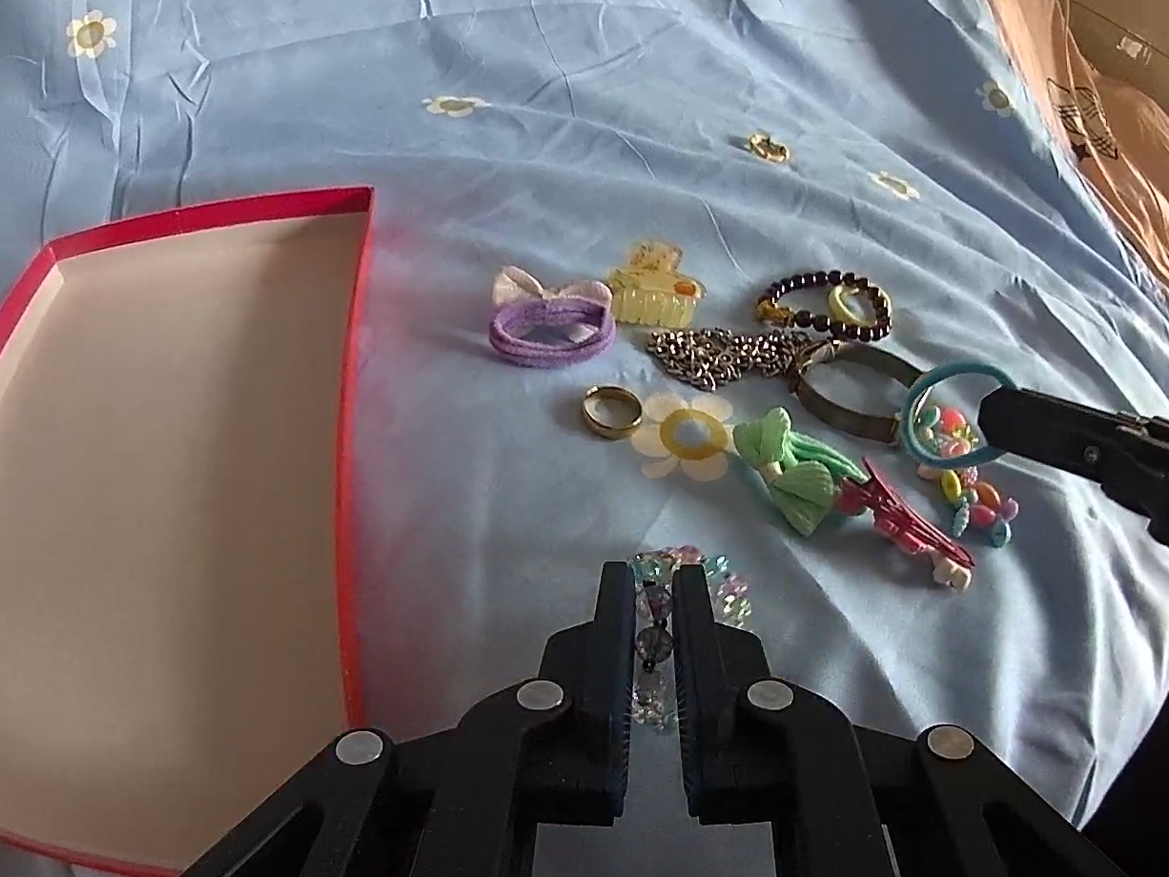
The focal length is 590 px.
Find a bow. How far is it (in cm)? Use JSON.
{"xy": [801, 470], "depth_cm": 19.1}
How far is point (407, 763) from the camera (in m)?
0.069
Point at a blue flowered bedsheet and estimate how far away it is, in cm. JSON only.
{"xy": [542, 30], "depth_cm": 39.8}
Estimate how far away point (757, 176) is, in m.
0.339
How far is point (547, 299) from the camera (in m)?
0.226
